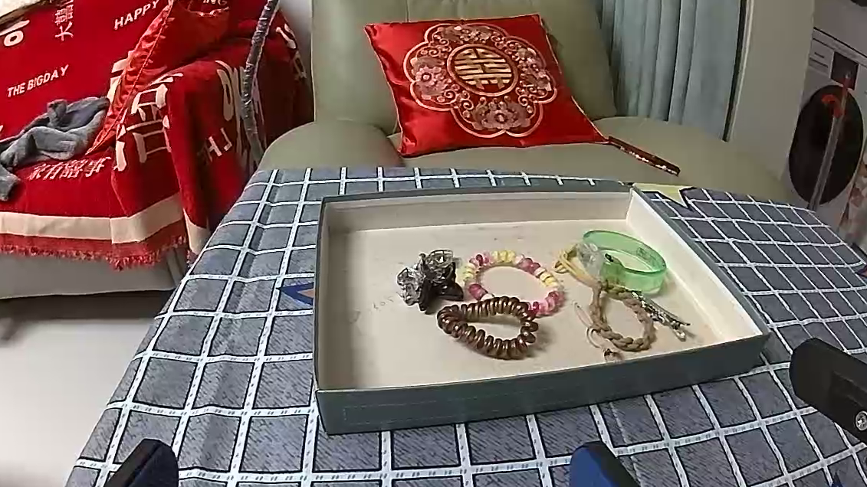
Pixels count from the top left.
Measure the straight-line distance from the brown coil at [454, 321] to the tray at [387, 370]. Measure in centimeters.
4.9 cm.
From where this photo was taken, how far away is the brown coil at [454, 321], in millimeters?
278 mm.
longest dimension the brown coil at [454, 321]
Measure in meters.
0.058 m.
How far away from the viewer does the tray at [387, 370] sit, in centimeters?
27.1 cm.
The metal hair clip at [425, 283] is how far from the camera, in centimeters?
31.0 cm.
